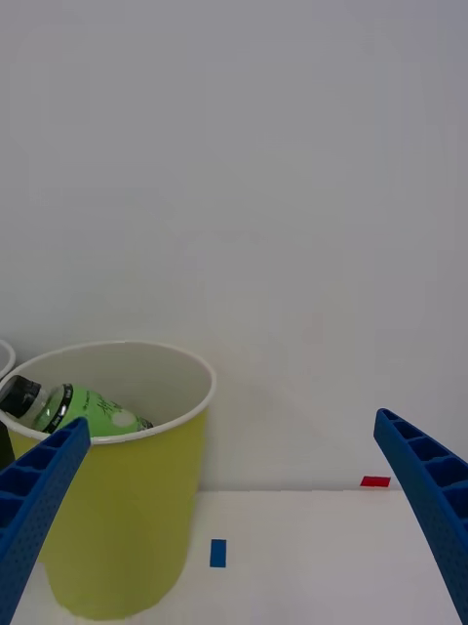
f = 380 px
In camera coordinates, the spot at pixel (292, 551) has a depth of 46.2 centimeters.
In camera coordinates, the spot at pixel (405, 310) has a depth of 48.4 centimeters.
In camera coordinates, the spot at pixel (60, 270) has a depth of 44.2 centimeters.
